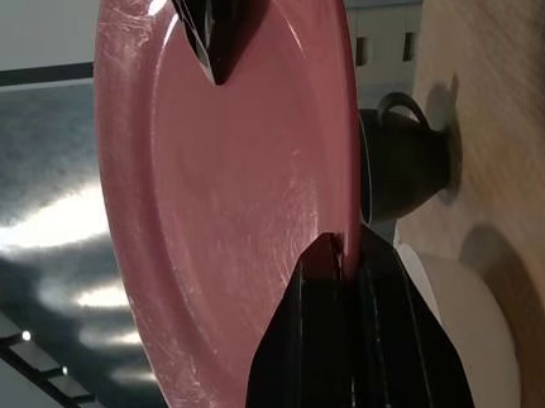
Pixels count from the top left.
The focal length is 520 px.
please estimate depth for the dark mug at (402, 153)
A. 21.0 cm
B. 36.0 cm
B
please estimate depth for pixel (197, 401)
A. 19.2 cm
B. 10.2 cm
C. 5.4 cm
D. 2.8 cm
A
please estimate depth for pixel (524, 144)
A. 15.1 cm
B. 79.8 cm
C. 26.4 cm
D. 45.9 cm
C
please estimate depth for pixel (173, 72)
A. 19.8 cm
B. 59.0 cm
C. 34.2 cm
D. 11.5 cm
A
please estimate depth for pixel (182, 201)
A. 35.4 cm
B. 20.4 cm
B
